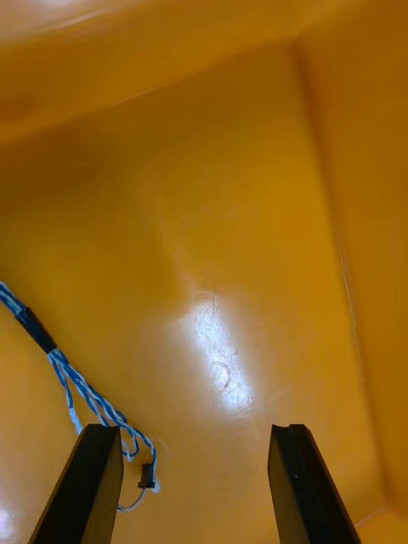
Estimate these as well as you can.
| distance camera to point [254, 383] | 176 millimeters. |
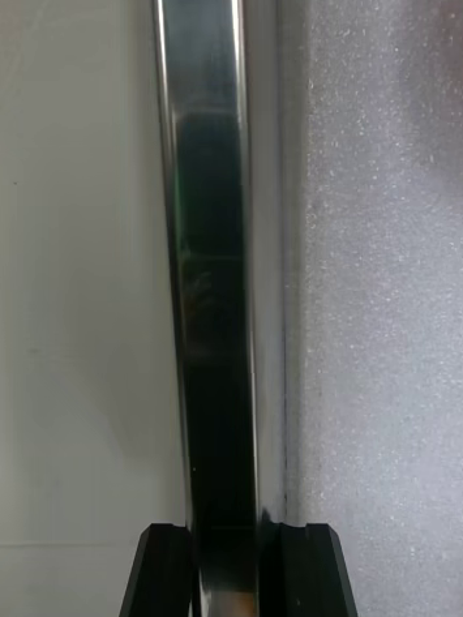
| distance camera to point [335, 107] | 90 millimeters. |
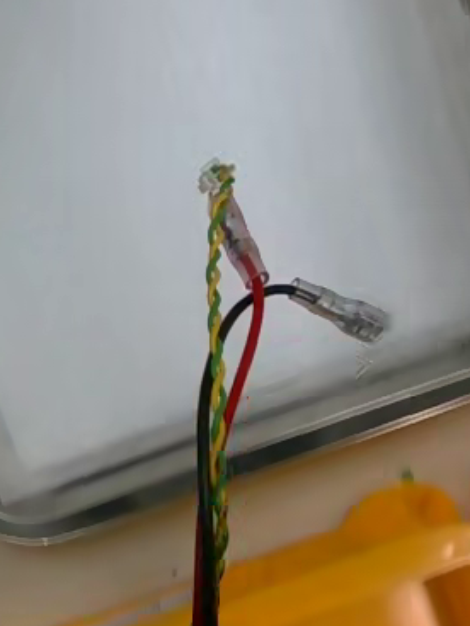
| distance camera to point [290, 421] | 265 millimeters. |
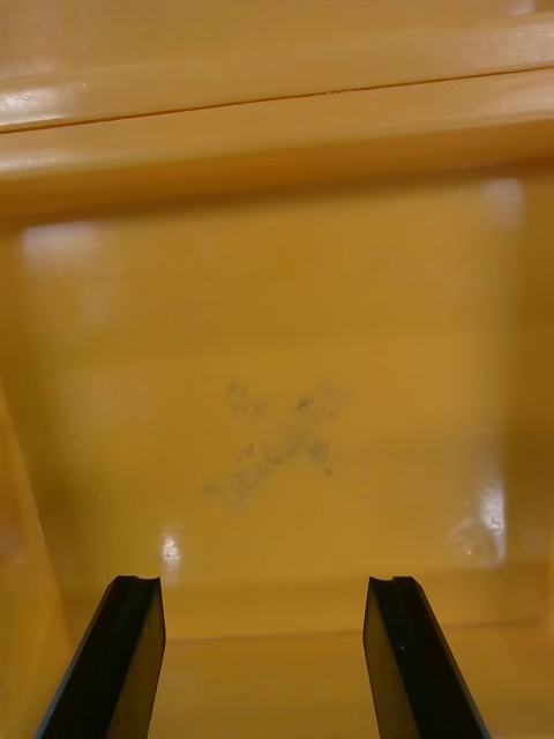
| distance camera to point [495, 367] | 235 millimeters. |
